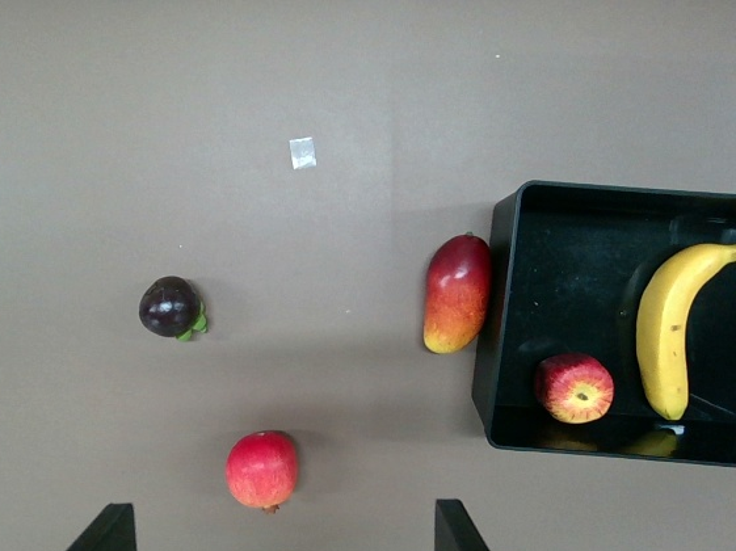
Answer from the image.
If this photo were flipped horizontally, which side of the apple at pixel column 573, row 386 would the pomegranate at pixel column 261, row 466 appear on, right or left?
Options: right | left
right
If the camera were pointing due south, would the pomegranate at pixel column 261, row 466 be west or east of the apple at pixel column 573, row 386?
Options: west | east
east
In a coordinate system for this image where y increases upward, would the banana at pixel column 678, row 278 get a higher y value than the pomegranate at pixel column 261, row 466?
Options: yes | no
yes
